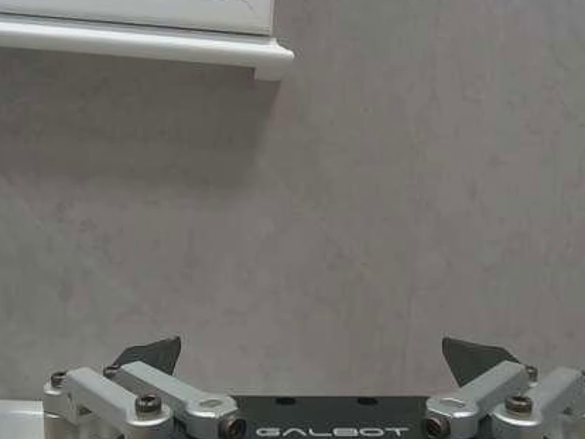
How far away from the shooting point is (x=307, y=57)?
578 mm

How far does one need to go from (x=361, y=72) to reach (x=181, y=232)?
256 mm

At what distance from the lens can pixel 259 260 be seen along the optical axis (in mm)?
607

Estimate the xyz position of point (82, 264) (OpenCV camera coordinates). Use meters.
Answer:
(-0.224, 0.048, 0.584)

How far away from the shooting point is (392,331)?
2.089 feet

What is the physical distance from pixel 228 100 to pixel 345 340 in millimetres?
298

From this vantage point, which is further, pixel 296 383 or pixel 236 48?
pixel 296 383

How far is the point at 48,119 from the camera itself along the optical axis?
22.10 inches

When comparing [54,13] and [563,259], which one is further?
[563,259]

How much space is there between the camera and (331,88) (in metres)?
0.586

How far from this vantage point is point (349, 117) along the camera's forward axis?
593 mm

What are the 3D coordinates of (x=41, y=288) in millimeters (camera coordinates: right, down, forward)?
(-268, 74, 584)

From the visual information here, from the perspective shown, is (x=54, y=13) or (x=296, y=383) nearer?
(x=54, y=13)

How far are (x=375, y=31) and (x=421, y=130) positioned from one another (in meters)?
0.116

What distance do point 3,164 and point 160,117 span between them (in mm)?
169

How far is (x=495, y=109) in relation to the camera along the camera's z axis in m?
0.607

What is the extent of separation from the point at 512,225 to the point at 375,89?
221mm

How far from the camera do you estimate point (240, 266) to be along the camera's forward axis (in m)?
0.606

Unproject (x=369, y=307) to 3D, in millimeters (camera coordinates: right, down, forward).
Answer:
(87, 100, 629)

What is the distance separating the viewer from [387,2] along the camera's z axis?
0.576 meters

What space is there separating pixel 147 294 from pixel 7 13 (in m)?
0.303
